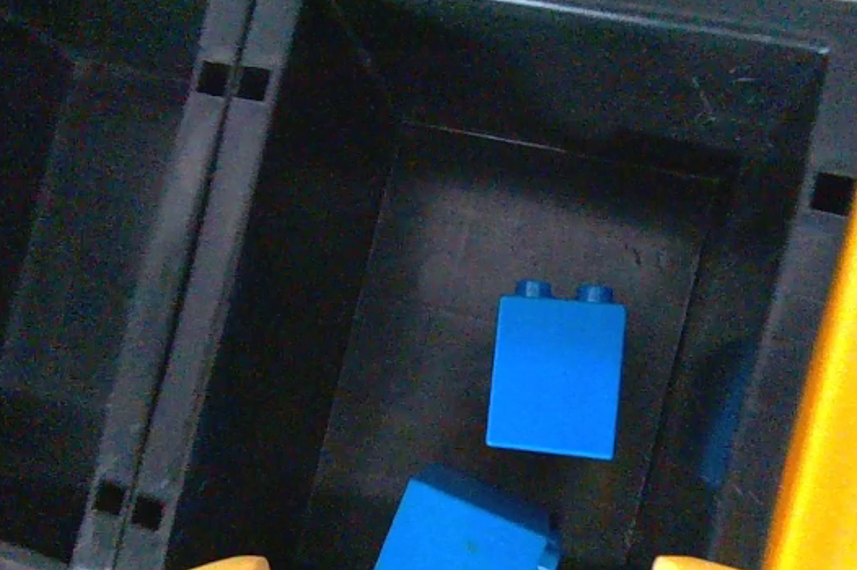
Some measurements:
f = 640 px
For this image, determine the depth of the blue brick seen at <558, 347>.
Its depth is about 6.4 in.
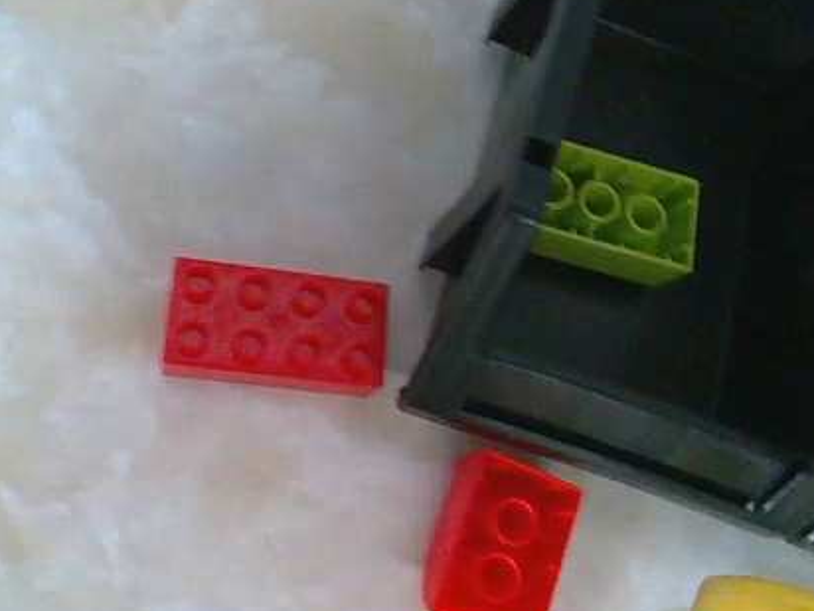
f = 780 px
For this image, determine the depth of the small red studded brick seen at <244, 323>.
Its depth is about 8.7 in.
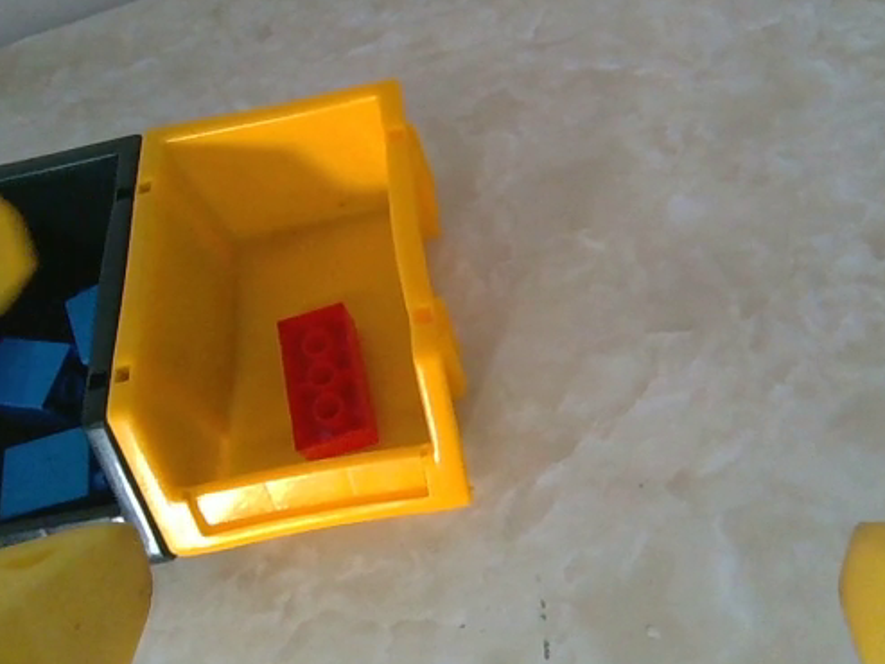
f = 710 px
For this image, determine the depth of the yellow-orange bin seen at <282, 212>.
Its depth is about 14.4 in.
